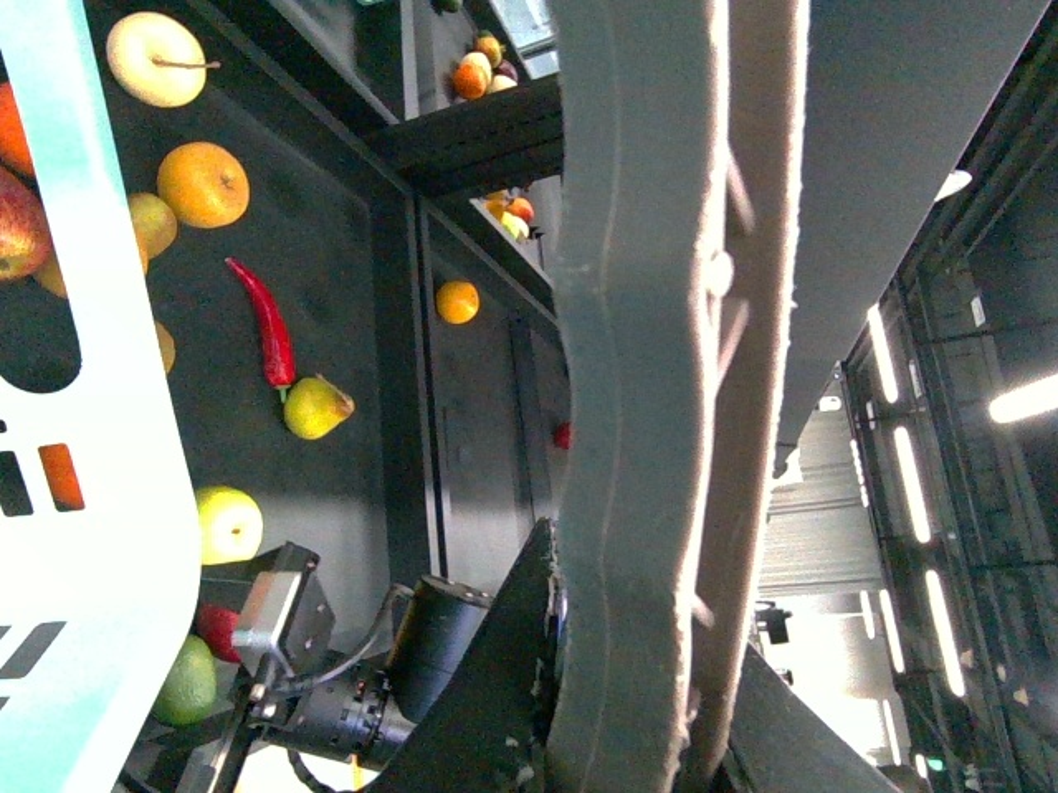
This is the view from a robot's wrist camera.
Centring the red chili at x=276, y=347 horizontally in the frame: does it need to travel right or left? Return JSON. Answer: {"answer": "right"}
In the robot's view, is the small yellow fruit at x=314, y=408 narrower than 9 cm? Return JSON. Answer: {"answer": true}
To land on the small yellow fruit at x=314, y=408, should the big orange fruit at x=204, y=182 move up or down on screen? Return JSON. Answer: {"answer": "down"}
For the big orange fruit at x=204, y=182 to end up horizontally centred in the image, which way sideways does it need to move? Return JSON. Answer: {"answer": "right"}
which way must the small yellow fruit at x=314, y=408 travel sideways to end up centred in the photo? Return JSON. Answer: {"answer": "right"}
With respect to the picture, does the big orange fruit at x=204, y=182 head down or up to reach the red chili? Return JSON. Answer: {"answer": "down"}
